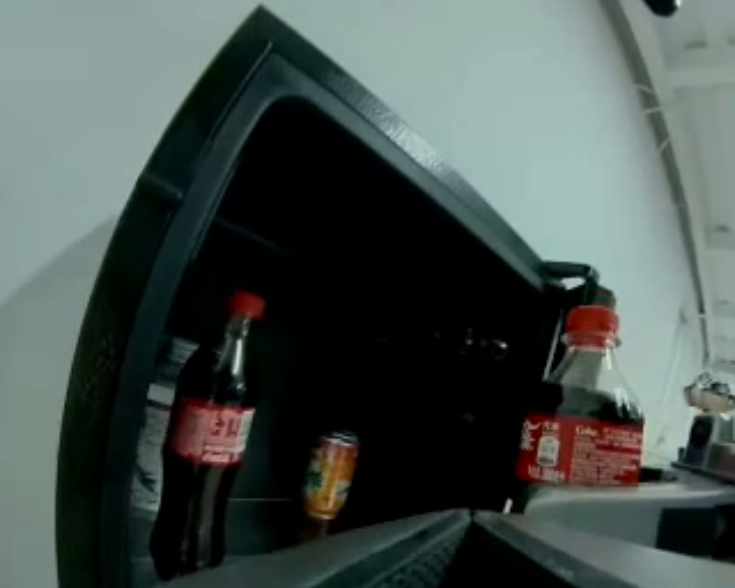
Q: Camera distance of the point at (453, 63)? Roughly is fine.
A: 789 mm
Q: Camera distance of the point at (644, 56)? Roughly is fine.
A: 1252 mm
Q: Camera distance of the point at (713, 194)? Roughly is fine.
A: 1892 mm
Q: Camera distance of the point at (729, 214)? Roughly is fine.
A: 1935 mm
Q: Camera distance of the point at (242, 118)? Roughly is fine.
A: 169 mm
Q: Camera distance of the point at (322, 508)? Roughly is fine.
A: 416 mm
